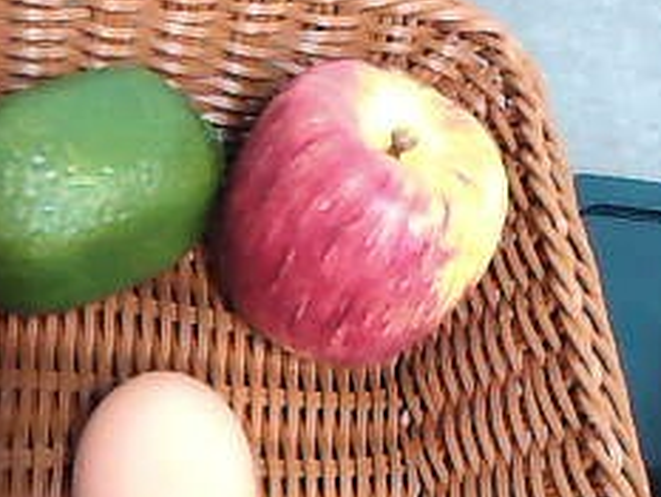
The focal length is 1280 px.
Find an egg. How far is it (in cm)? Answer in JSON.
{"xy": [163, 464], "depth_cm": 29.4}
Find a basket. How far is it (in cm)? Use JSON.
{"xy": [452, 492], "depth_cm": 34.9}
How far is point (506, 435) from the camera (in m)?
0.343
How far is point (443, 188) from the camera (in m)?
0.313
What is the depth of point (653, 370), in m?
0.420
